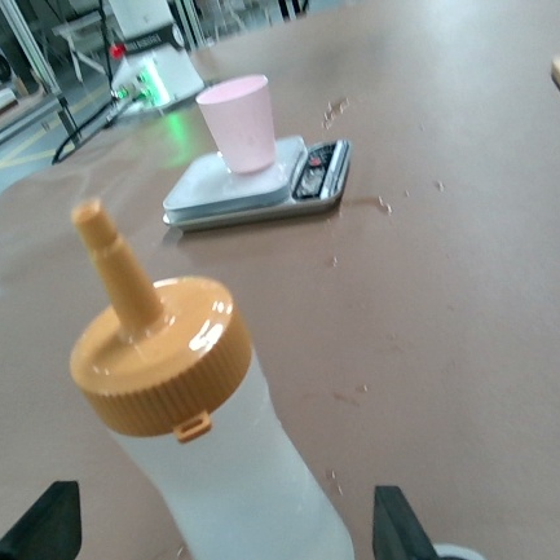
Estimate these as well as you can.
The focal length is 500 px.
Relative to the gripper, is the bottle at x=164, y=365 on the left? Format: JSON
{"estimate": true}
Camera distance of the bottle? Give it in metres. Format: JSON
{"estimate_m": 0.128}
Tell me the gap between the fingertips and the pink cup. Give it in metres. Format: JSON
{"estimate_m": 0.422}
